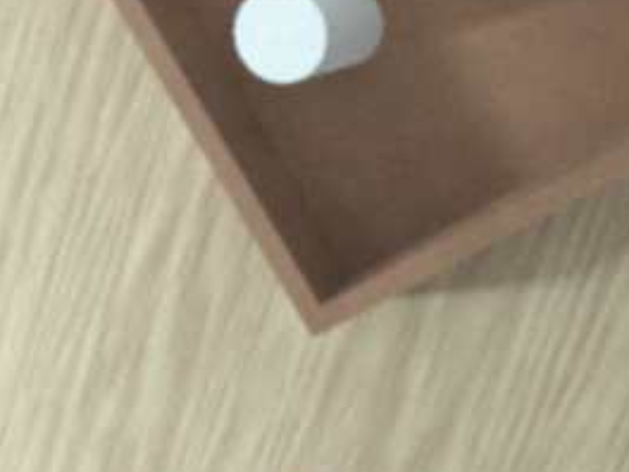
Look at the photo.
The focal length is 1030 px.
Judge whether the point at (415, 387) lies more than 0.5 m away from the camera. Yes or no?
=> no
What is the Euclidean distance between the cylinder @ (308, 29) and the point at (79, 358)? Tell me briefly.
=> I get 0.172 m.
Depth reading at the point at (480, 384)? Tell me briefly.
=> That's 0.340 m.
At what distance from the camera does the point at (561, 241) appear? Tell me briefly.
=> About 0.319 m.
